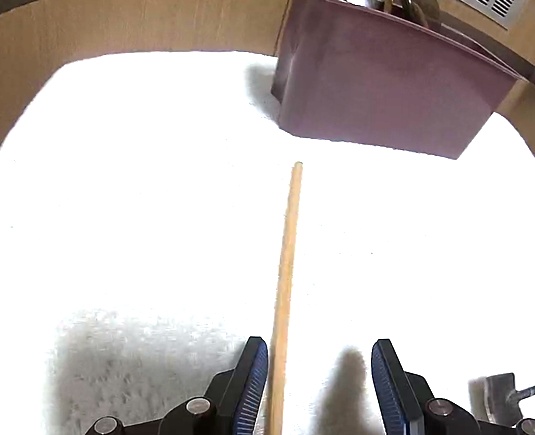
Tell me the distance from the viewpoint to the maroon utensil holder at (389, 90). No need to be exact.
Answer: Close to 20 cm.
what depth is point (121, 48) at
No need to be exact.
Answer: About 28 cm.
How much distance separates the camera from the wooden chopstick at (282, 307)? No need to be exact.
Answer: It's about 14 cm away.
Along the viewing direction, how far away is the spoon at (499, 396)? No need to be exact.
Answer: Roughly 11 cm.
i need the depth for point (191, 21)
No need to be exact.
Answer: I'd estimate 28 cm.
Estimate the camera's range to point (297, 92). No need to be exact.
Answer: Roughly 20 cm.
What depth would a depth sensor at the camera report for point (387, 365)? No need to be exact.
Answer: Close to 9 cm.
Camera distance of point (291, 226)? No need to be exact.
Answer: Maybe 17 cm.
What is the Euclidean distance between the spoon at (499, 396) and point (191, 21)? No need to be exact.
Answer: 39 cm
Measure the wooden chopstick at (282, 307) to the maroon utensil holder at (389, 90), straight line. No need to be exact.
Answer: Roughly 16 cm.
